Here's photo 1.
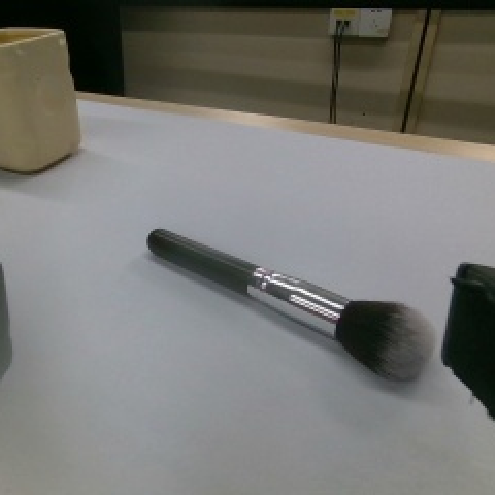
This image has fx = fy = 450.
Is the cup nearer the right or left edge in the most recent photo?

left

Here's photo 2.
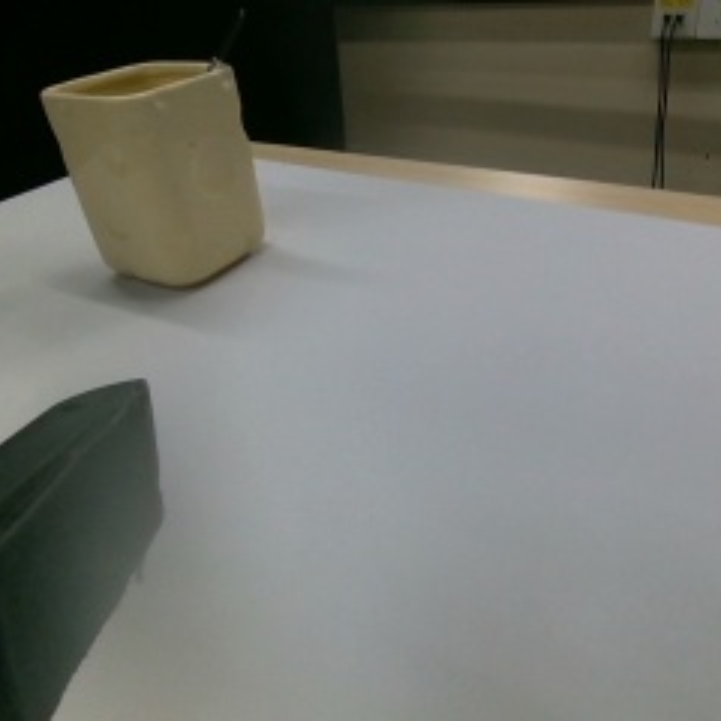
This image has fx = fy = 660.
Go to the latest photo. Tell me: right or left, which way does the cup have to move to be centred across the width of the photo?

right

